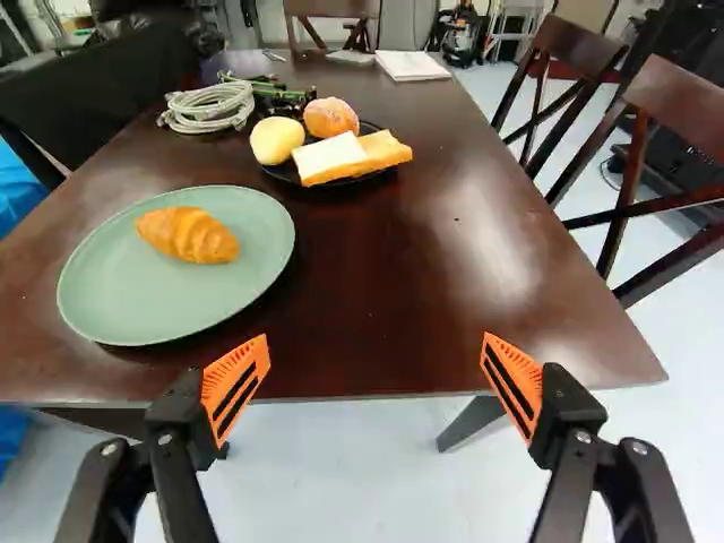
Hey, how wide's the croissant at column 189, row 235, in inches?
2.6 in
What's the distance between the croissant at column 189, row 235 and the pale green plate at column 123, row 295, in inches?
3.7 in
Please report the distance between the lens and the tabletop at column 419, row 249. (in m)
0.353 m
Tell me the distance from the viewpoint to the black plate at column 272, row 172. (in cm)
44.4 cm
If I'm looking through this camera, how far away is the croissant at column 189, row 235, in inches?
12.0 in
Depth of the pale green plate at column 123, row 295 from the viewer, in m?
0.290 m
